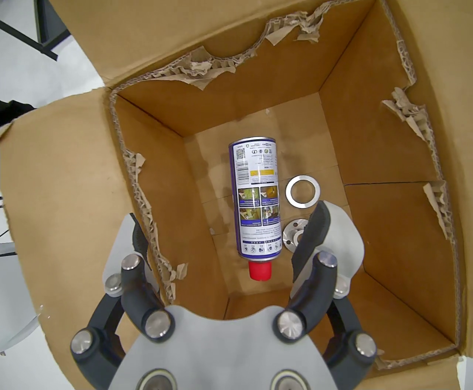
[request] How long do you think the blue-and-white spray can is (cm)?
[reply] 19.7
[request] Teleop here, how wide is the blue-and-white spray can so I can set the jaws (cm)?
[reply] 6.0
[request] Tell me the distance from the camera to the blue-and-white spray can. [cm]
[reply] 23.2
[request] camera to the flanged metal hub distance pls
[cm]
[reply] 27.9
